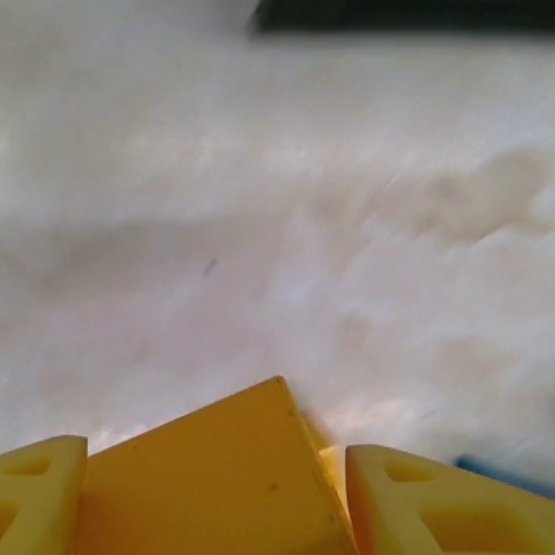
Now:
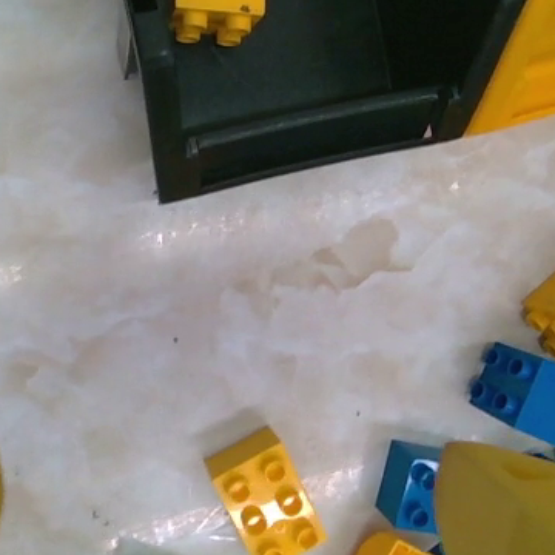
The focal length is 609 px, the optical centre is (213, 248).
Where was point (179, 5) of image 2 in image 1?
out of view
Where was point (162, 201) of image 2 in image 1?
[265, 30]
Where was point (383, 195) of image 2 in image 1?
[546, 118]
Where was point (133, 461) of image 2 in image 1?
[110, 428]
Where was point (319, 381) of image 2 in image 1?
[391, 362]
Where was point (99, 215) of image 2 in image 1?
[136, 44]
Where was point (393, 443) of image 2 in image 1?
[462, 458]
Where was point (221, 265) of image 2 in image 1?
[301, 169]
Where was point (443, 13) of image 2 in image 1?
out of view
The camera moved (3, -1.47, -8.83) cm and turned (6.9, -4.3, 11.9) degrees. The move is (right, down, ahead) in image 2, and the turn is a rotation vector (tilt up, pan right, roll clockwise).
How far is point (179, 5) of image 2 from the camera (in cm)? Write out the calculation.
Same point in image 1: out of view, so can't triangulate
Estimated depth ≈ 20.7 cm
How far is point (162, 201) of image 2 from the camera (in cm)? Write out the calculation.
Same point in image 1: (265, 30)
Lens distortion: small
With the camera's turn undone = (265, 30) rotated by (-6.9, 4.3, -11.9) degrees = (271, 98)
Disparity in x = 271 - 162 = 109 px
Pixels from centre = 271 - 213 = 58 px
Depth = (focal length × move right - pixels from centre × move ahead) / disparity = (609 × 3 - 58 × (-8.83)) / 109 = (1827 - (-512.14)) / 109 = 2339.14 / 109 = 21.5 cm
